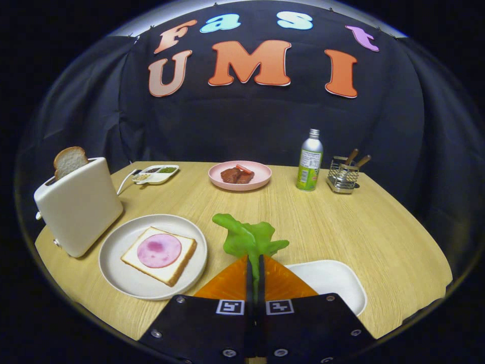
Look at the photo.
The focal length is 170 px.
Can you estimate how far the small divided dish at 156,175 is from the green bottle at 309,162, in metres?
0.518 metres.
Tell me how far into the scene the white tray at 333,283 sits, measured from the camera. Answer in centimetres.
16.0 centimetres.
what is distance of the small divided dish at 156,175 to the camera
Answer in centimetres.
55.3 centimetres.
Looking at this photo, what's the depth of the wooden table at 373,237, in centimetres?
24.7 centimetres.
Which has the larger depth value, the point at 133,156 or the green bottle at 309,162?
The point at 133,156.
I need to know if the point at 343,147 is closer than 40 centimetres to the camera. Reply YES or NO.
NO.
